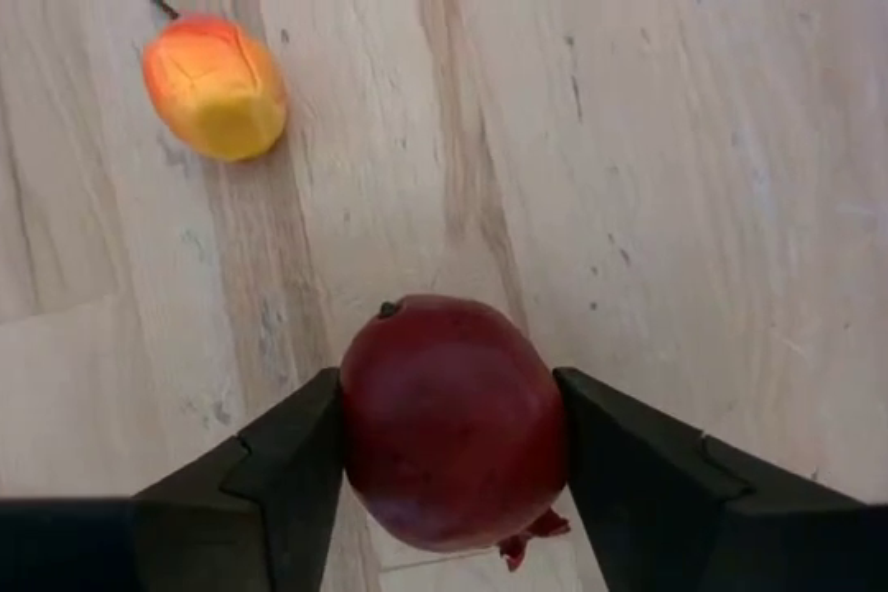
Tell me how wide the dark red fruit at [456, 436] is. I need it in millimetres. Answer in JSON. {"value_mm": 38}
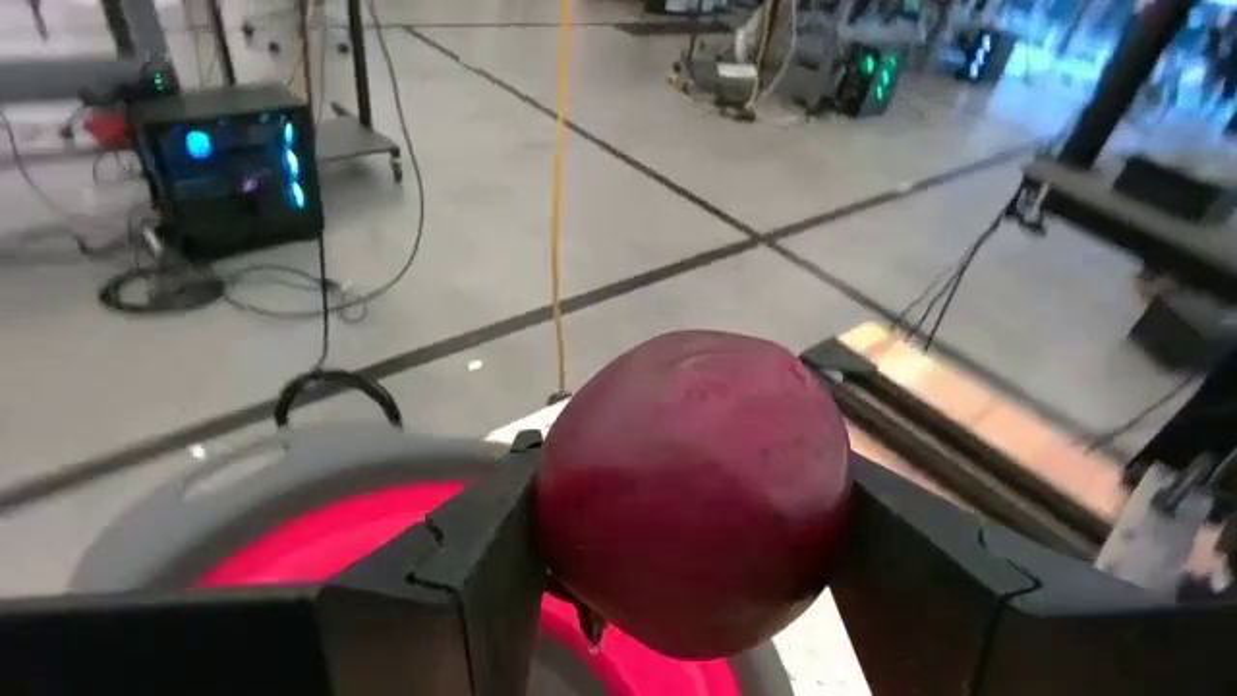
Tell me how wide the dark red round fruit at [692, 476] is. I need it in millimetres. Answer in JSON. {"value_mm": 43}
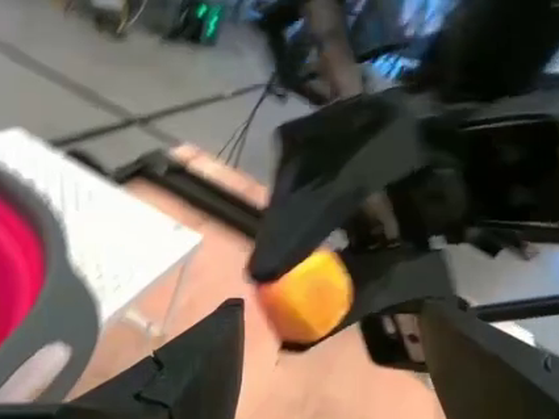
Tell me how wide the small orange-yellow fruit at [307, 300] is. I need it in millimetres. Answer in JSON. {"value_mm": 27}
